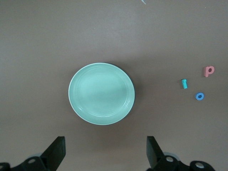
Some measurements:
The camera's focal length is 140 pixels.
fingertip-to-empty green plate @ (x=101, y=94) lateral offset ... 3.3 cm left
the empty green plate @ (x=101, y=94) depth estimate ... 43.4 cm
